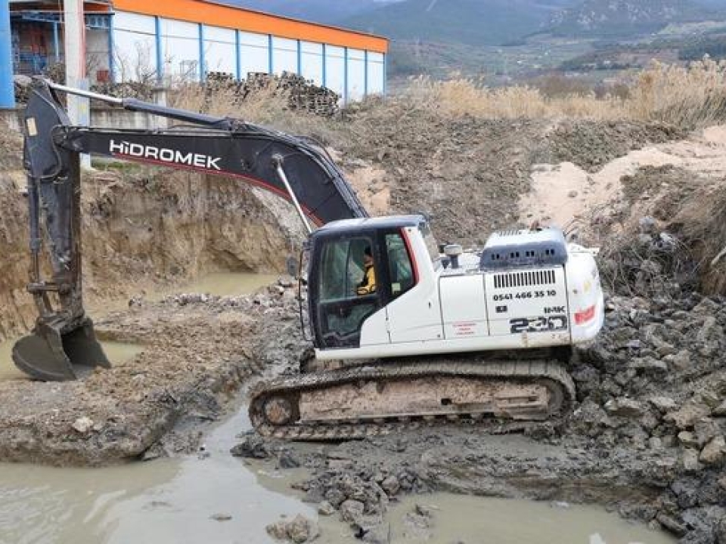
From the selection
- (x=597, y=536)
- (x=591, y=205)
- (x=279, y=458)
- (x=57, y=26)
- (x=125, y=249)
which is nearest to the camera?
(x=597, y=536)

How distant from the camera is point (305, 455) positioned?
7.38m

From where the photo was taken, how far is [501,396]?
729cm

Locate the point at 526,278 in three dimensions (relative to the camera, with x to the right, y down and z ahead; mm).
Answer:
(1363, 53, 7130)

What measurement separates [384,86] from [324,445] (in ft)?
111

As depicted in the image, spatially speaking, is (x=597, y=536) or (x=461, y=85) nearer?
(x=597, y=536)

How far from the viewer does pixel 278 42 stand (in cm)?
3176

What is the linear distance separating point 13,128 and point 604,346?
467 inches

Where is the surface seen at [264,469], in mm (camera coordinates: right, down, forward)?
(-839, 1680, 7237)

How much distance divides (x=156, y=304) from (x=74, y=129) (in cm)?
471

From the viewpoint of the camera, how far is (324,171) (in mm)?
7956

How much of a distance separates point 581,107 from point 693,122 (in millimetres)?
2760

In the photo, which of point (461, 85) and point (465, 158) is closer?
point (465, 158)

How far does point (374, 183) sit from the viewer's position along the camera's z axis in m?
17.8

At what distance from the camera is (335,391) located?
7595 mm

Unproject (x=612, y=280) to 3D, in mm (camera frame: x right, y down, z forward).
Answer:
(3514, 122, 12061)

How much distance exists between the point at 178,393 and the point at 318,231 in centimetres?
231

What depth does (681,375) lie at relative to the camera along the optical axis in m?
7.40

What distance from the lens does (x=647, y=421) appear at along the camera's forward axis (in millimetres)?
6864

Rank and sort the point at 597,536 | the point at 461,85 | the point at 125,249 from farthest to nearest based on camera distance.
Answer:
1. the point at 461,85
2. the point at 125,249
3. the point at 597,536

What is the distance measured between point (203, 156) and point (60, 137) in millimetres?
1442

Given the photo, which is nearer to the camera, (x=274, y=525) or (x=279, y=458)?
(x=274, y=525)

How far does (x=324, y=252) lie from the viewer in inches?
292
